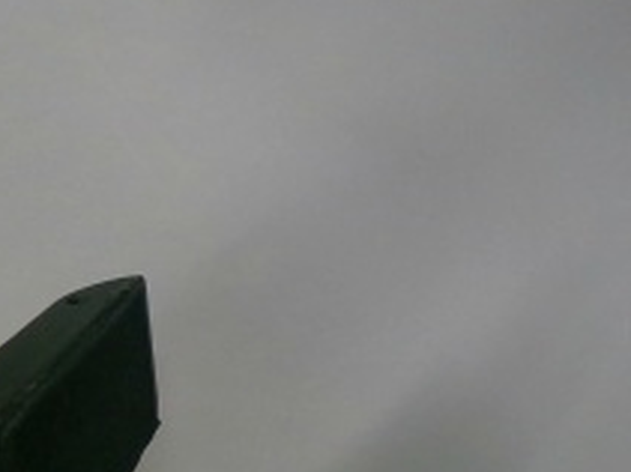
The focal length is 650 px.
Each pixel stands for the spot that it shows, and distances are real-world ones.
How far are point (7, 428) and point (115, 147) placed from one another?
0.548 ft

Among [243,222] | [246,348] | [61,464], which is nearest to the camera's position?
[61,464]

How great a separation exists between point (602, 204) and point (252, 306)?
0.10 m

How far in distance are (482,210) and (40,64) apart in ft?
0.59

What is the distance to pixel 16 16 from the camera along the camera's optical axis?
0.909ft

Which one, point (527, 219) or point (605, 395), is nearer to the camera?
point (605, 395)

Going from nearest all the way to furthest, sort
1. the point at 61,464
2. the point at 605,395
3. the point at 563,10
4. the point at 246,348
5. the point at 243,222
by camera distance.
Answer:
1. the point at 61,464
2. the point at 605,395
3. the point at 246,348
4. the point at 243,222
5. the point at 563,10

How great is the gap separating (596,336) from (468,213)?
0.05 m

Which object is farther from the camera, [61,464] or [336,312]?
[336,312]

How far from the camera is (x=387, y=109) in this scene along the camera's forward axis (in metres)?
0.20

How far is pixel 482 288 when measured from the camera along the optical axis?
16.1 centimetres

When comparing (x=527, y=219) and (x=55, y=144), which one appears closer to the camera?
(x=527, y=219)

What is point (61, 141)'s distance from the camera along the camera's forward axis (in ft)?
0.75

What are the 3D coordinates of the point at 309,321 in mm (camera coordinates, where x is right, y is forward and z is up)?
(-1, 167, -22)

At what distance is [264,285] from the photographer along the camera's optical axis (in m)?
0.18

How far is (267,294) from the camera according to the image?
6.86 inches

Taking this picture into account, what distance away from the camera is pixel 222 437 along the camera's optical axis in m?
0.15

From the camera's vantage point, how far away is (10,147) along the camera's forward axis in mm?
232

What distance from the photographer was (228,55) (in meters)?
0.23

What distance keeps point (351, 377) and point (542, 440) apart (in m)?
0.05

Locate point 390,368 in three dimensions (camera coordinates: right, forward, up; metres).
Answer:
(0.018, 0.155, -0.032)

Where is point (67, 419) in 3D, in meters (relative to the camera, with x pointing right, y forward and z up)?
(-0.028, 0.074, -0.021)
